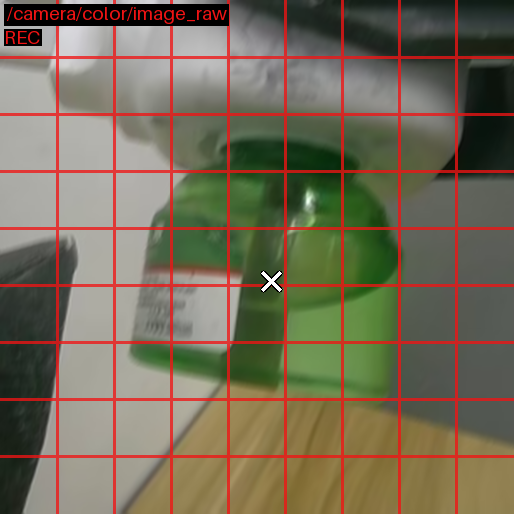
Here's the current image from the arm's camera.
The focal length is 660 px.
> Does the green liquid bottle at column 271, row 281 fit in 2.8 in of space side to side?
yes
